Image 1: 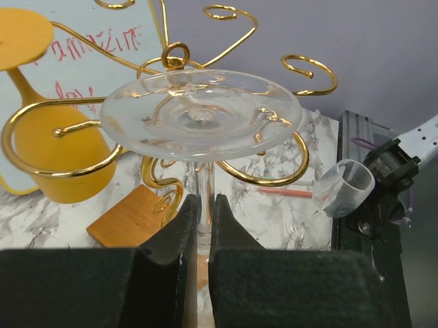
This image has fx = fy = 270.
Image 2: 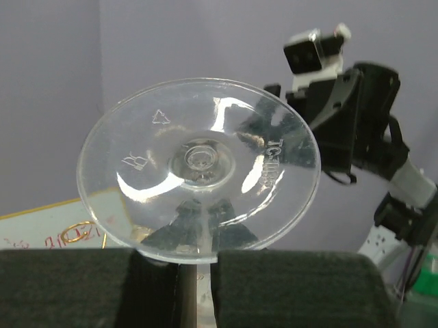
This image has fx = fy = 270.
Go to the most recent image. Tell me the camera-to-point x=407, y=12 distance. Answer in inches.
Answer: Approximately 23.3 inches
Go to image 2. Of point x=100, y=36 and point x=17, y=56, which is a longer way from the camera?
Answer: Point x=100, y=36
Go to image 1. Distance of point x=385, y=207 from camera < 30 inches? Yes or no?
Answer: Yes
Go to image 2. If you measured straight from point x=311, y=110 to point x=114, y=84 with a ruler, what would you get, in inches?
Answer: Approximately 29.8 inches
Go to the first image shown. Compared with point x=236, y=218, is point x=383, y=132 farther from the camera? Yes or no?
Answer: Yes
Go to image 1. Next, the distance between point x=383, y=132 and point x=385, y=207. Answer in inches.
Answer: Approximately 13.4 inches
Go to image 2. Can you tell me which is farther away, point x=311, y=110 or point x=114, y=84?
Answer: Point x=114, y=84
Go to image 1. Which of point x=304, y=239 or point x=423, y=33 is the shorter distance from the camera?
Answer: Point x=304, y=239
